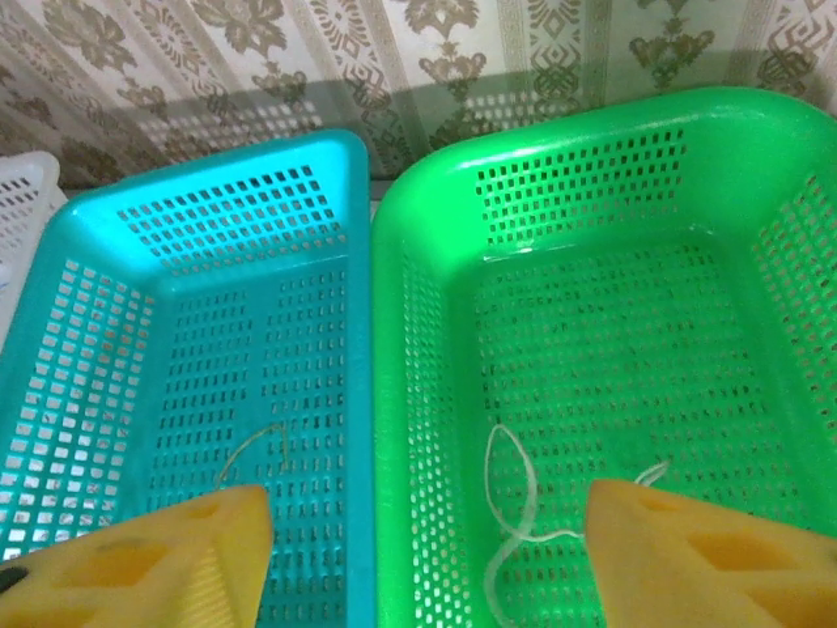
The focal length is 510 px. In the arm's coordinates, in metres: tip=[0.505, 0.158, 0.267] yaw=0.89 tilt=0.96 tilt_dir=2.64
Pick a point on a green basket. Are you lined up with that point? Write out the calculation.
Green basket: at (606, 281)
Going straight down, the gripper lands at: (529, 563)
Error right in the picture ≈ 0.075 m
Error up in the picture ≈ 0.178 m
Picture right, in the arm's axes = (cos(yaw), sin(yaw)) = (cos(0.89), sin(0.89)) = (0.629, 0.777)
Picture up, in the arm's axes = (-sin(yaw), cos(yaw)) = (-0.777, 0.629)
Move = error right × picture right + error up × picture up = 0.075 × (0.629, 0.777) + 0.178 × (-0.777, 0.629) = (-0.091, 0.170) m
Target = tip + move = (0.505, 0.158) + (-0.091, 0.170) = (0.414, 0.328) m
Length of the move = √((-0.091)² + 0.170²) = 0.193 m
Lined up (within 0.02 m)? 0.193 ≥ 0.02, so no
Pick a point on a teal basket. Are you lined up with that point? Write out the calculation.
Teal basket: at (192, 314)
Going straight down, the gripper lands at: (529, 563)
Error right in the picture ≈ -0.269 m
Error up in the picture ≈ 0.205 m
Picture right, in the arm's axes = (cos(yaw), sin(yaw)) = (cos(0.89), sin(0.89)) = (0.629, 0.777)
Picture up, in the arm's axes = (-sin(yaw), cos(yaw)) = (-0.777, 0.629)
Move = error right × picture right + error up × picture up = -0.269 × (0.629, 0.777) + 0.205 × (-0.777, 0.629) = (-0.328, -0.080) m
Target = tip + move = (0.505, 0.158) + (-0.328, -0.080) = (0.177, 0.078) m
Length of the move = √((-0.328)² + (-0.080)²) = 0.338 m
Lined up (within 0.02 m)? 0.338 ≥ 0.02, so no
